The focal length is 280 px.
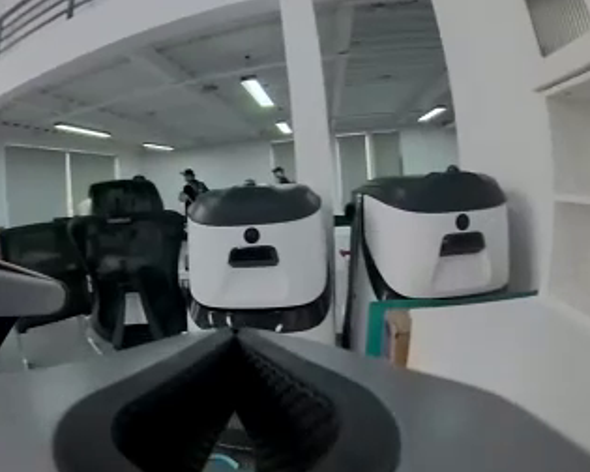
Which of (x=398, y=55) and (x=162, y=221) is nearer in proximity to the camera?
(x=162, y=221)

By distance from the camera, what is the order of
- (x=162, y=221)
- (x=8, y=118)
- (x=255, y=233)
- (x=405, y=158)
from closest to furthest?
(x=255, y=233) < (x=162, y=221) < (x=8, y=118) < (x=405, y=158)

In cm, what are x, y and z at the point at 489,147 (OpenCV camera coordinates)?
(94.9, -39.1, 122.3)

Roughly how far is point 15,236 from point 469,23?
2.585m

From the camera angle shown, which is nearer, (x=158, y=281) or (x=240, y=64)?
(x=158, y=281)

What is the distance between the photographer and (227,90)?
142.08 inches

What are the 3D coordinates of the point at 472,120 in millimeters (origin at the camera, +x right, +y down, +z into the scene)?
(964, -571, 1342)

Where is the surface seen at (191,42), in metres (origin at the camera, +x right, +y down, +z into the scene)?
(-1.006, -1.999, 2.351)

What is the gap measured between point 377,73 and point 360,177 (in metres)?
2.619

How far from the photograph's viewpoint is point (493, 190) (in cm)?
95.2

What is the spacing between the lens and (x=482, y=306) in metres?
0.679

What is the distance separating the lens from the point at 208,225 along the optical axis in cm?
93.1

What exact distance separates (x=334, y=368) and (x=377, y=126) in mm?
6349

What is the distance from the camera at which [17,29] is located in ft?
5.849

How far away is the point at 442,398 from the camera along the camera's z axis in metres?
0.063

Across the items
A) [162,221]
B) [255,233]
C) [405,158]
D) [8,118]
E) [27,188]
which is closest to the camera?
[255,233]

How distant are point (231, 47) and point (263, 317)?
2907 mm

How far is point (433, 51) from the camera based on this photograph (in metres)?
3.019

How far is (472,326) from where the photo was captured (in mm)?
596

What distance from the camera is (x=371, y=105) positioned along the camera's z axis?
527.6cm

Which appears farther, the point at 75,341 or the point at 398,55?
the point at 398,55

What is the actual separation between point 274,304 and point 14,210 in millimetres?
5416

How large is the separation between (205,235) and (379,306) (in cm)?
61.6
